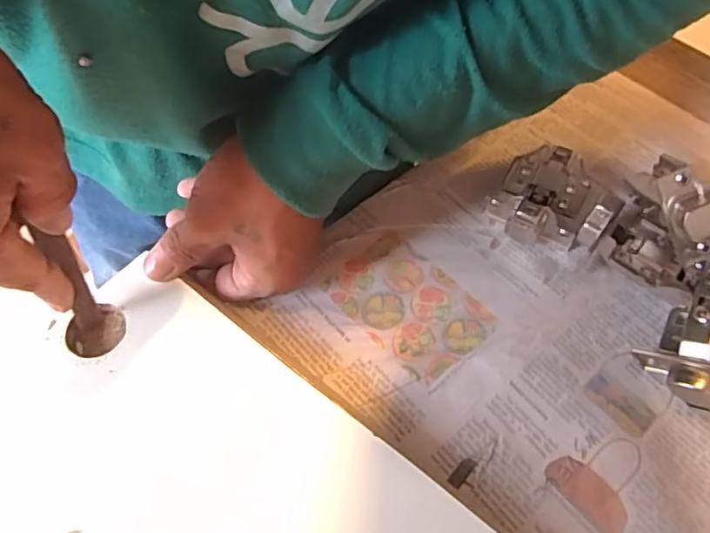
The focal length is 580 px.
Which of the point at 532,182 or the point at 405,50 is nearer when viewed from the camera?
the point at 405,50

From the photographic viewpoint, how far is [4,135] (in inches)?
8.51

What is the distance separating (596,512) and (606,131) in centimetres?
27.7

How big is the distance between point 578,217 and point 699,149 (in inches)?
5.17

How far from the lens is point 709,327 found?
0.308 metres

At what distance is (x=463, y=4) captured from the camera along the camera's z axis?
26.6 centimetres

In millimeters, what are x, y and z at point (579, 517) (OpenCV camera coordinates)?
(115, 128, 297)

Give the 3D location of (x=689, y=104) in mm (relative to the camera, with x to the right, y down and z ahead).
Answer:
(256, -124, 446)

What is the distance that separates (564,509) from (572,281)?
13.8 centimetres

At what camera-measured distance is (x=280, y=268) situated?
32.6 centimetres

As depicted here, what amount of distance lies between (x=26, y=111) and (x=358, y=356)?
211 millimetres

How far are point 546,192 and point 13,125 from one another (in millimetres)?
302

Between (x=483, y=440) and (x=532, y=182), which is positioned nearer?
(x=483, y=440)

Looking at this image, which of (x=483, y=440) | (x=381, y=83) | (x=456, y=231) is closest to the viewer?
(x=381, y=83)

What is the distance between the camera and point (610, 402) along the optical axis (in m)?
0.325

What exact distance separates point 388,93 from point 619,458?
0.733ft

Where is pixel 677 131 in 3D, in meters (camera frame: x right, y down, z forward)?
(0.242, -0.102, 0.438)

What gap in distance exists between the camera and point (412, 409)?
0.329 m

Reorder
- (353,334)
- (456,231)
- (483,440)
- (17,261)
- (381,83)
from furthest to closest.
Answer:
(456,231)
(353,334)
(483,440)
(381,83)
(17,261)

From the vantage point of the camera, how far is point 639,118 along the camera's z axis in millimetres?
444

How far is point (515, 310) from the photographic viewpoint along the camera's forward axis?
356 mm

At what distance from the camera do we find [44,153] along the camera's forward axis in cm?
23.3

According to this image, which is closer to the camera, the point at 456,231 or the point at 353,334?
the point at 353,334
